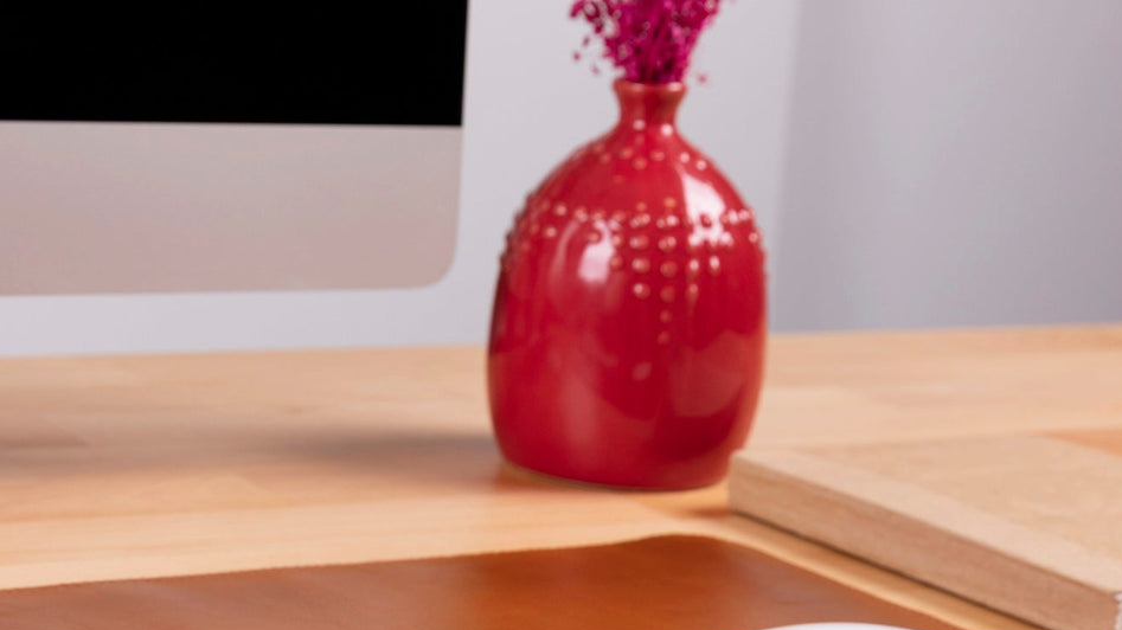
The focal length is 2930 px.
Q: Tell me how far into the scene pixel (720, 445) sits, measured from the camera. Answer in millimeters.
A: 1069
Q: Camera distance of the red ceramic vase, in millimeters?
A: 1036
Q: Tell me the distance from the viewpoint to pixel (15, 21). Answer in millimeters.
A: 1003
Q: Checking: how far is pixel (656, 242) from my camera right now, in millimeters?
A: 1037
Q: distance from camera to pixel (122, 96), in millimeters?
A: 1019
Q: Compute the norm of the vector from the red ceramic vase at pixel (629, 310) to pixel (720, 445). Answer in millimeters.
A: 68
